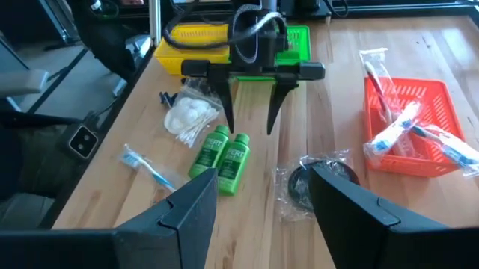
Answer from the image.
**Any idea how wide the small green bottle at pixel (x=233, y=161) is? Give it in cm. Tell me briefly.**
The small green bottle at pixel (x=233, y=161) is approximately 3.6 centimeters in width.

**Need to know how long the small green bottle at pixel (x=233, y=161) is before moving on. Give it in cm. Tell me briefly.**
The physical length of the small green bottle at pixel (x=233, y=161) comes to roughly 10.0 centimeters.

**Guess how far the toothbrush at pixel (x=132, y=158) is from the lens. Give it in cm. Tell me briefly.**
The camera is separated from the toothbrush at pixel (x=132, y=158) by 38.7 centimeters.

